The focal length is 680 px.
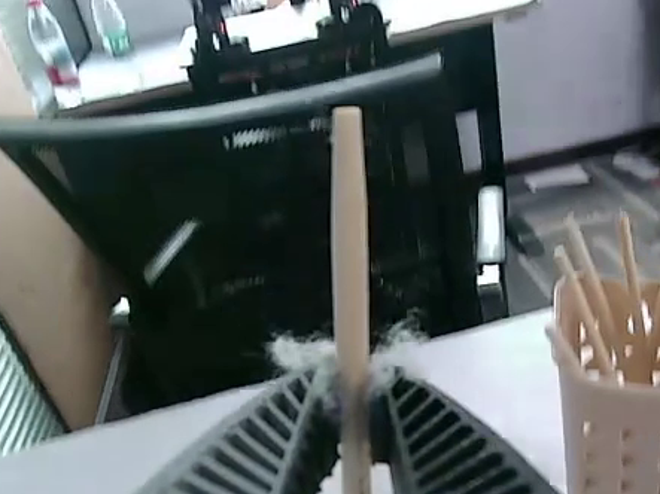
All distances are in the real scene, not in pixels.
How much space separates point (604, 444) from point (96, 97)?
1322 mm

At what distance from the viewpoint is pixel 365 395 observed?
0.130 metres

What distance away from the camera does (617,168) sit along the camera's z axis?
2036mm

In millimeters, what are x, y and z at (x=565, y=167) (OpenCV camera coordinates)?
(742, -251, 2097)

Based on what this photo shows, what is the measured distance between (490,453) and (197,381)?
29.31 inches

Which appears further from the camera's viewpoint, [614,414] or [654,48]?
[654,48]

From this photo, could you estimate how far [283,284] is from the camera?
762 mm

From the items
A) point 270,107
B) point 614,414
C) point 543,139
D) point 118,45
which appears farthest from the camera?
point 543,139

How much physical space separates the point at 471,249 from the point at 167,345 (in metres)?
0.363

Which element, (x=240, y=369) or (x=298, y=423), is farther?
(x=240, y=369)

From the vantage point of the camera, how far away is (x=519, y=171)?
214.9 centimetres

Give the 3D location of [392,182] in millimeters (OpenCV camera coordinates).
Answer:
(62, -64, 665)

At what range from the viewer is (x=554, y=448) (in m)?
0.394

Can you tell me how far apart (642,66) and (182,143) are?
1873 mm

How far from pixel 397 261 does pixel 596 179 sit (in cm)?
148.4

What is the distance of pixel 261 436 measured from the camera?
0.359ft

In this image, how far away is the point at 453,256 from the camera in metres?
0.717

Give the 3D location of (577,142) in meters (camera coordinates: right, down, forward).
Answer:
(0.810, -0.344, 2.178)

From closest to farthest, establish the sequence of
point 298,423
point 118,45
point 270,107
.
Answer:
point 298,423, point 270,107, point 118,45

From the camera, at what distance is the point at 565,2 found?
6.407 ft

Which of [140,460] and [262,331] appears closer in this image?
[140,460]

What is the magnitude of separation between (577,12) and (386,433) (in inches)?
83.21

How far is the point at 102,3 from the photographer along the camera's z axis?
5.393ft
